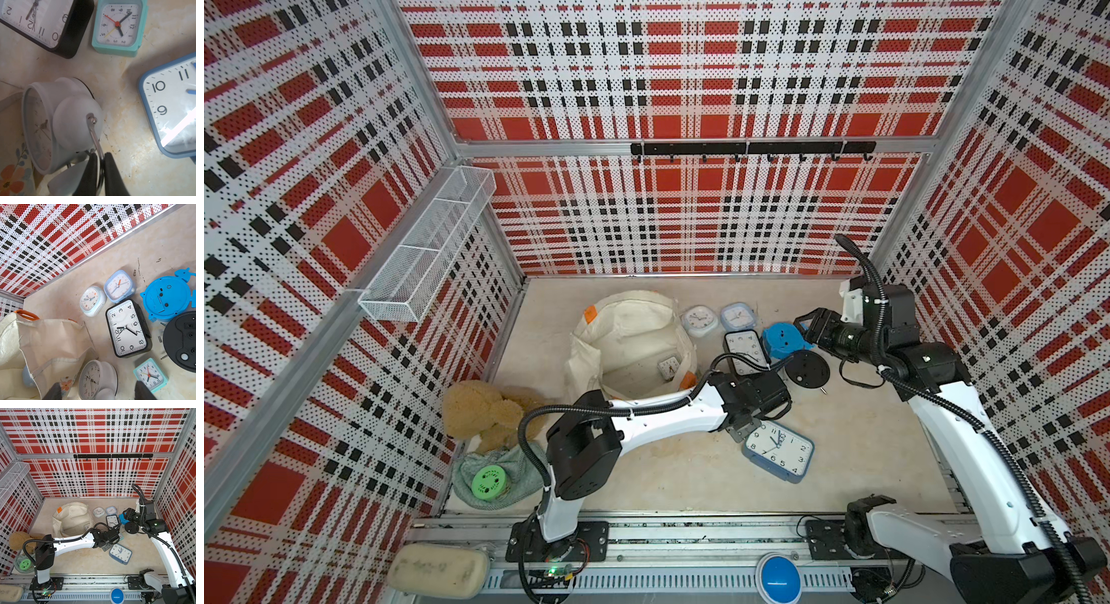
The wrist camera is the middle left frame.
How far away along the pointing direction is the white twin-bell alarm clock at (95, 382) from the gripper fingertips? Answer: 165 millimeters from the fingertips.
